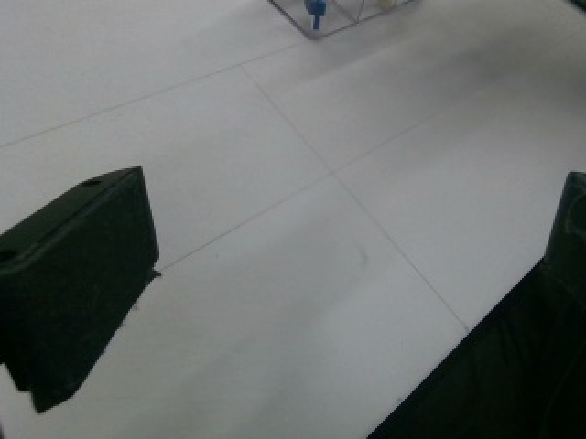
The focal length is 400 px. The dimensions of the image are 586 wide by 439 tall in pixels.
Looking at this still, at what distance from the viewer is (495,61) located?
29.6 centimetres

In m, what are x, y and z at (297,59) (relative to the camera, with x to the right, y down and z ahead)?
(0.003, -0.104, 0.257)

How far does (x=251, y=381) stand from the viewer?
162mm

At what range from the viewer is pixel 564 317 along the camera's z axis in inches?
9.97

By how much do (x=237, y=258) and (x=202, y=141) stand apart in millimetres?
69

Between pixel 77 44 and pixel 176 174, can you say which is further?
pixel 77 44

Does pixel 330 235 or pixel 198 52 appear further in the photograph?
pixel 198 52

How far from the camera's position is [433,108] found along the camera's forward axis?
258 millimetres

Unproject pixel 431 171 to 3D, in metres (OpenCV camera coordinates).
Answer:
(0.083, -0.029, 0.232)

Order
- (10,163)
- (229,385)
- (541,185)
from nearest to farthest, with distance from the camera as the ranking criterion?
(229,385), (10,163), (541,185)

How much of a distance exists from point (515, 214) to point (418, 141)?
0.07 metres

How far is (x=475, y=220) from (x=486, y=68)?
14.1cm

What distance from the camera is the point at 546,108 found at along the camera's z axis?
0.28m

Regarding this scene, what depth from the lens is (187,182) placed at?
0.20 metres

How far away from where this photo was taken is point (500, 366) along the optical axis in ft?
0.83

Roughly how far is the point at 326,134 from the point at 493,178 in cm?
10.8

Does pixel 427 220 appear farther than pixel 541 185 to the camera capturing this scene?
No

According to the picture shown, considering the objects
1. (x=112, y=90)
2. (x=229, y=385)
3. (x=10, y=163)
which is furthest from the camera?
(x=112, y=90)

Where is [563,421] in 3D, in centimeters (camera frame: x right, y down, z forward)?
(16.1, 12.1, 22.3)

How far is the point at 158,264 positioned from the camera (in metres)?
0.18

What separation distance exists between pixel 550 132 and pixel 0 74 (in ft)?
1.10

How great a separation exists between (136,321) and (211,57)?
161 mm

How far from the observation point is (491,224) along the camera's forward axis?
0.724 ft
